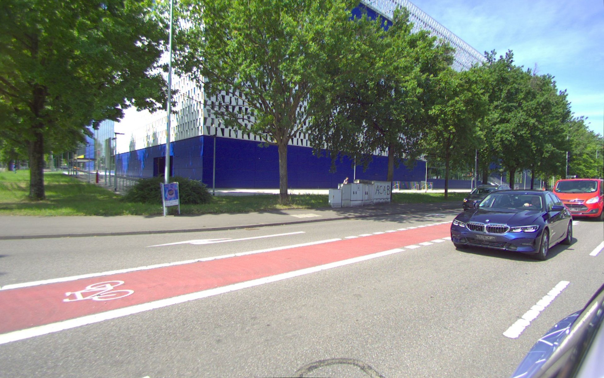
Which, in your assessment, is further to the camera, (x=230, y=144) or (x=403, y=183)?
(x=403, y=183)

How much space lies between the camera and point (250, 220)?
1225 centimetres

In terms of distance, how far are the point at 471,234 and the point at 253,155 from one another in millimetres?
26782

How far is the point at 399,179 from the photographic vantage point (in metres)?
49.6

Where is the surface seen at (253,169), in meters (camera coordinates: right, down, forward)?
(-4.59, -1.53, 32.16)

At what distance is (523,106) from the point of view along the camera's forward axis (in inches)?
1284

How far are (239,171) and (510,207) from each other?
1030 inches

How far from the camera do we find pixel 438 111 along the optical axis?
1947cm

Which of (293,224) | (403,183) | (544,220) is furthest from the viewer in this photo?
(403,183)

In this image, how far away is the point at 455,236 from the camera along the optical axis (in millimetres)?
7506

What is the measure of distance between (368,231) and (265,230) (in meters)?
3.47

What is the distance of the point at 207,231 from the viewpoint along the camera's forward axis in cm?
1005

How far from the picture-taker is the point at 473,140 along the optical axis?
81.5ft

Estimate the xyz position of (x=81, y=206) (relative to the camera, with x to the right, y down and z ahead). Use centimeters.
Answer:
(-914, 87, 1318)

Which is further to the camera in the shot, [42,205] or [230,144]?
[230,144]

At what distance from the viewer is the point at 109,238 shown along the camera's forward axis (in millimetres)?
8450

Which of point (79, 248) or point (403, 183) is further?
point (403, 183)

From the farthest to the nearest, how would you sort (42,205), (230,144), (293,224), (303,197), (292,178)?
(292,178) → (230,144) → (303,197) → (42,205) → (293,224)

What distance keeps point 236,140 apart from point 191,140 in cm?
440

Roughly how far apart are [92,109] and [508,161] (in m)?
46.8

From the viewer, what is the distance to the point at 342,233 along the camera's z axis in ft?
32.4

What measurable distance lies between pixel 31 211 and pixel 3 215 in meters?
0.76

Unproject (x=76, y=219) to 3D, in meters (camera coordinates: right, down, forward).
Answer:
(-7.67, 1.13, 10.80)
